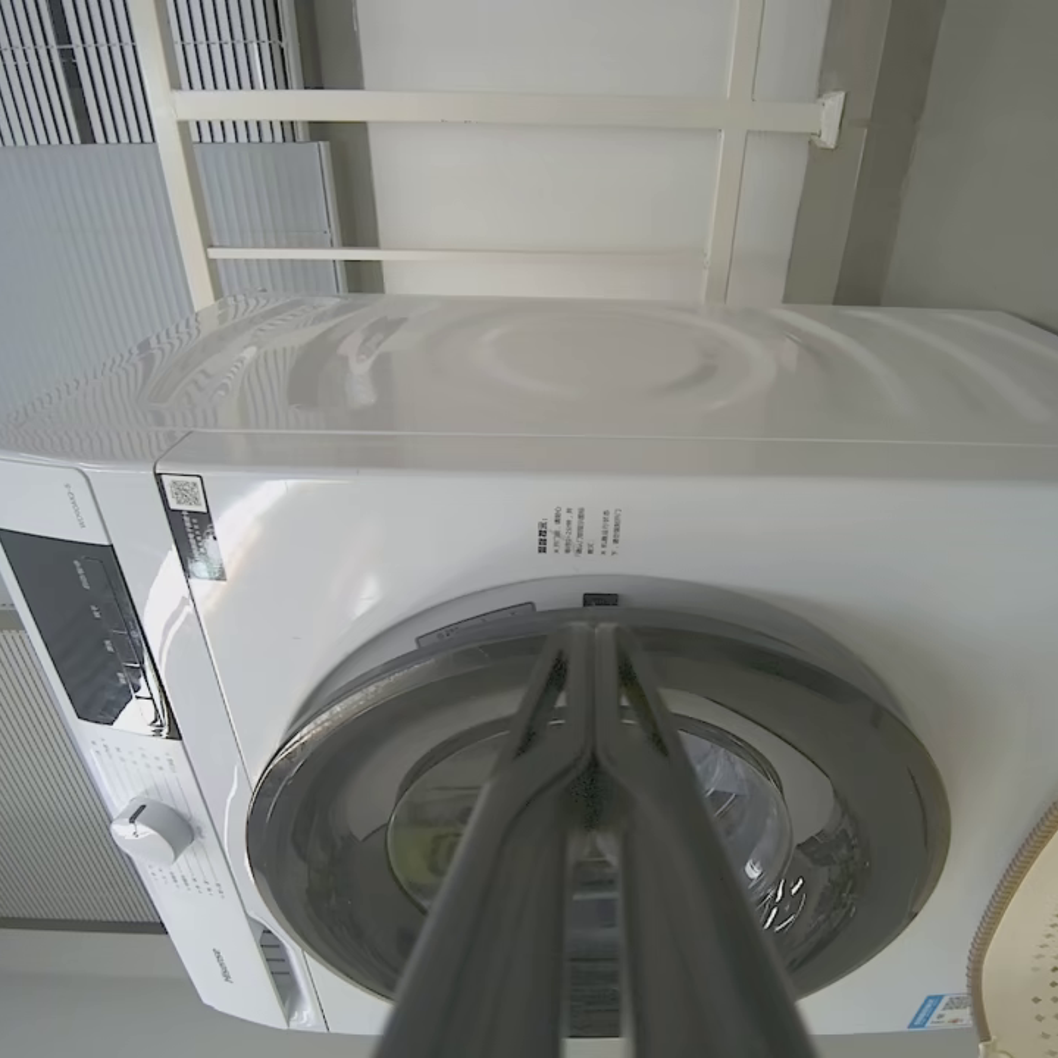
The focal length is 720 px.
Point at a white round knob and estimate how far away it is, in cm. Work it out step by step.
Position in the image: (150, 828)
Edges: (121, 812), (181, 852)
Size in the image = sqrt((181 - 121)^2 + (852 - 812)^2) = 72 px
Physical size: about 5.0 cm
Distance = focal length * physical size / size in the image = 720 * 5.0 / 72 = 50.0 cm
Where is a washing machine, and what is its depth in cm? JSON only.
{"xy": [947, 553], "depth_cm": 39.8}
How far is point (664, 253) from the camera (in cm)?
104.6
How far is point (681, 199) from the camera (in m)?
1.03
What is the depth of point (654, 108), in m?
0.94
